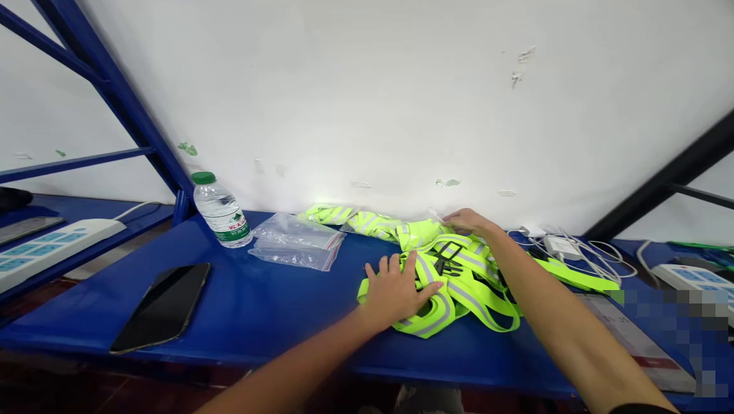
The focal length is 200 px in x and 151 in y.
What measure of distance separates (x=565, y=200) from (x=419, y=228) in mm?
482

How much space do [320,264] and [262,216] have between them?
1.232ft

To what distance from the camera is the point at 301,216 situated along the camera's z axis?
524mm

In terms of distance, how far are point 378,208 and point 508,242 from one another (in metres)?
0.31

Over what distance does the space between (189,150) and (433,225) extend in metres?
0.65

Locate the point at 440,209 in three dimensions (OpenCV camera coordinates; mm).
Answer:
(206, 8, 553)

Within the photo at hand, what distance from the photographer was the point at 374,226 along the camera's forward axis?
1.635 ft

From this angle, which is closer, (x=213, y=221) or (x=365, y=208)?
(x=213, y=221)

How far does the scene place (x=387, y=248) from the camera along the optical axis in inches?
19.84

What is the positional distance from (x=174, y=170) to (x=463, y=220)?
71.4 centimetres

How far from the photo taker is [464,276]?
0.37 metres

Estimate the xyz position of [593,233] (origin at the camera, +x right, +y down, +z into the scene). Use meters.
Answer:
(0.647, 0.099, 0.558)

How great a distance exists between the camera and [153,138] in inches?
18.01

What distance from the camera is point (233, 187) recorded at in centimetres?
57.6

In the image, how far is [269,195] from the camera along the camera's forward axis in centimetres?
58.4

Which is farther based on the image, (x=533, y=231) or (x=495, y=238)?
(x=533, y=231)

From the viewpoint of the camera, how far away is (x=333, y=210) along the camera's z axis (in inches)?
19.60

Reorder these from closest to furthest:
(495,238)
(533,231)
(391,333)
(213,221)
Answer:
(391,333)
(495,238)
(213,221)
(533,231)

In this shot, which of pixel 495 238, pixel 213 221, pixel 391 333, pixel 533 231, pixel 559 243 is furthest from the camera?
pixel 533 231

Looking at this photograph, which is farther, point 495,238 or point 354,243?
point 354,243

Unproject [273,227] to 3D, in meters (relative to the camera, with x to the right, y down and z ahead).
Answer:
(-0.217, 0.062, 0.475)

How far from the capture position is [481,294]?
34.4 centimetres

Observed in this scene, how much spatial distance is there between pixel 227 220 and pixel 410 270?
14.80 inches
